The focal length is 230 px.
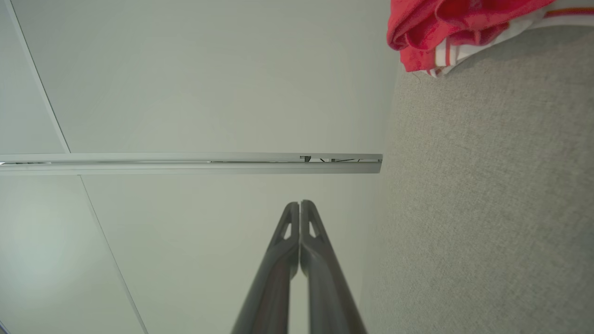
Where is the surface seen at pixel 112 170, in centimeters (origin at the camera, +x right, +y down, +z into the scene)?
(-60.9, 1.0, 74.7)

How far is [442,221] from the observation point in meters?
0.208

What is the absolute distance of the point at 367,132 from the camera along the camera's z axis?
71.6 centimetres

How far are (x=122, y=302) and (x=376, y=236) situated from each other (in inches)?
47.05

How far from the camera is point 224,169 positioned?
75.8cm

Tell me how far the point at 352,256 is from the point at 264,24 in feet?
2.692

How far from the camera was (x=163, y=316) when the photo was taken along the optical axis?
3.292ft

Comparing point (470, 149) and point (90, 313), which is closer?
point (470, 149)

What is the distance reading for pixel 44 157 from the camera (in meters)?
0.734

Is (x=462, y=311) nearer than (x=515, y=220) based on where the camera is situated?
No

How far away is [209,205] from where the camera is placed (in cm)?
80.4

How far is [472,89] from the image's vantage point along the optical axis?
0.601 feet

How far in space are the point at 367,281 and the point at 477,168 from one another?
357 millimetres

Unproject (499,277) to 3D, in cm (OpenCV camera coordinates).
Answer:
(13.4, 7.3, 14.4)

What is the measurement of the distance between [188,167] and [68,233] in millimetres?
598

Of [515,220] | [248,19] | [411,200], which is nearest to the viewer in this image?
[515,220]

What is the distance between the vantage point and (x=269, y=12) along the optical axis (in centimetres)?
60.8

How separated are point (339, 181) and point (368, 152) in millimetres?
129

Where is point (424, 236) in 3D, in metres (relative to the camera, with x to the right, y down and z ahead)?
(0.133, 0.073, 0.238)

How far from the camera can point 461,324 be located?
173mm

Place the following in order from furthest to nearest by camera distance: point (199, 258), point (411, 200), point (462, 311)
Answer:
point (199, 258)
point (411, 200)
point (462, 311)

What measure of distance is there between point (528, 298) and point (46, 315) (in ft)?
5.158

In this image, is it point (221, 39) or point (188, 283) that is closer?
point (221, 39)
